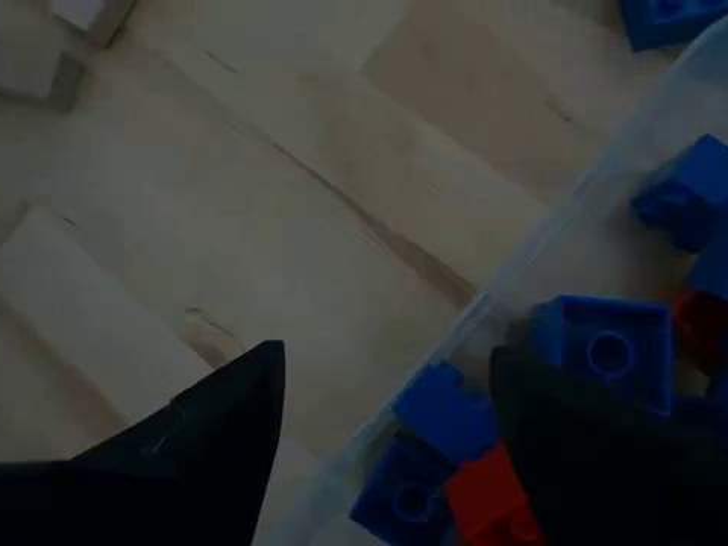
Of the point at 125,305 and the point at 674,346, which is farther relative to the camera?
the point at 125,305

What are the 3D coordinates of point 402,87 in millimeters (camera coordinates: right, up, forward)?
(16, 80, 214)

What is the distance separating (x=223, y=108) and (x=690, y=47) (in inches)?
7.75

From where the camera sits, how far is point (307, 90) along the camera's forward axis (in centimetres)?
21.8

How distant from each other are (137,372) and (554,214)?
18.7cm

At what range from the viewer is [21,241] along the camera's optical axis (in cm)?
22.3

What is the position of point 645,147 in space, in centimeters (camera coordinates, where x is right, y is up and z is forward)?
(11.3, 5.0, 20.1)

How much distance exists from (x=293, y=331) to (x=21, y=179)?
151mm

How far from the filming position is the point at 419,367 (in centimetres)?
19.9

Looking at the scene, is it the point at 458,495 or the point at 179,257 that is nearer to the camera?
the point at 458,495

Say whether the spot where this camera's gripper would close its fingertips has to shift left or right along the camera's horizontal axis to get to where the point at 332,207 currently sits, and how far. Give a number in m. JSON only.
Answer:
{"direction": "left", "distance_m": 0.020}

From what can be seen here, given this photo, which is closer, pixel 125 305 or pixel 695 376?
pixel 695 376

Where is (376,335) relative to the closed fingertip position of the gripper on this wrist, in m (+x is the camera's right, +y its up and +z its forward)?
(-0.002, -0.007, 0.093)

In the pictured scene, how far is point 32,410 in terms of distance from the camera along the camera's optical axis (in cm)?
21.2

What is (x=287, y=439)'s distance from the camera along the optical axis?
20.0 cm

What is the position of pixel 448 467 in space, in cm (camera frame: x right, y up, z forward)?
(2.8, -6.6, 16.8)

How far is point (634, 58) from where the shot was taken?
0.206 metres

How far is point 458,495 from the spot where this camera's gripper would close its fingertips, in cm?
6.4

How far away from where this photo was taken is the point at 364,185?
210 millimetres

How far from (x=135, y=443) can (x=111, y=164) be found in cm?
19.8

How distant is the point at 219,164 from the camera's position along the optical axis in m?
0.218

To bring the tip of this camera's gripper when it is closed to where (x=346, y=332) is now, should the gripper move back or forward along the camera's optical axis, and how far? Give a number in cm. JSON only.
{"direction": "forward", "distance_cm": 9.4}

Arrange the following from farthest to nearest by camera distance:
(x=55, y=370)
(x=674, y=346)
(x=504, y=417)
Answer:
(x=55, y=370) > (x=674, y=346) > (x=504, y=417)

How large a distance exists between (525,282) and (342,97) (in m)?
0.111

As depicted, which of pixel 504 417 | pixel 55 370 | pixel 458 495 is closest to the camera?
pixel 504 417

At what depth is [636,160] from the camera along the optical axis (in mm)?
201

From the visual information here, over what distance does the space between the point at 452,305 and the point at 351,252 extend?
47 mm
